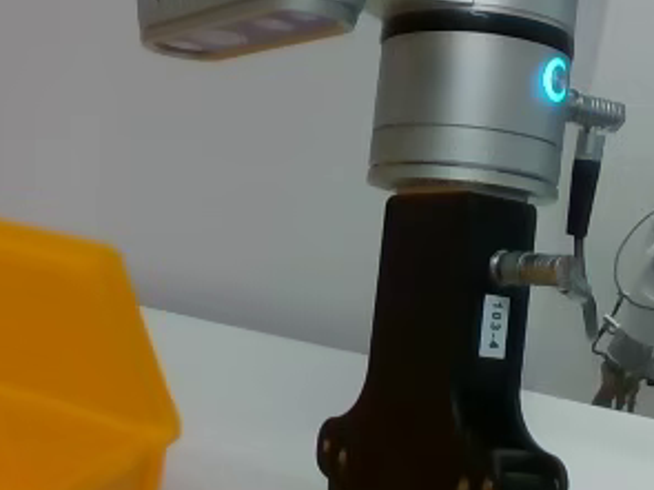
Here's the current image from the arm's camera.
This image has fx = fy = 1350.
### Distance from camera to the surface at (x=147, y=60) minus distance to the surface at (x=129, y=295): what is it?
By about 37.4 cm.

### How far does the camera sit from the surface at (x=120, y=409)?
49.1 cm, roughly.

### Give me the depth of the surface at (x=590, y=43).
It's roughly 81.7 cm from the lens.

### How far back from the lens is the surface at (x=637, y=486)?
Looks like 68.8 cm.

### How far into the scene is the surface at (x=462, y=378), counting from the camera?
35.9 cm from the camera.

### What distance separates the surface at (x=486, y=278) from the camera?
The surface at (x=486, y=278) sits about 36.3 cm away.

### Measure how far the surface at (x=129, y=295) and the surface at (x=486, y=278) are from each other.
Looks like 17.1 cm.

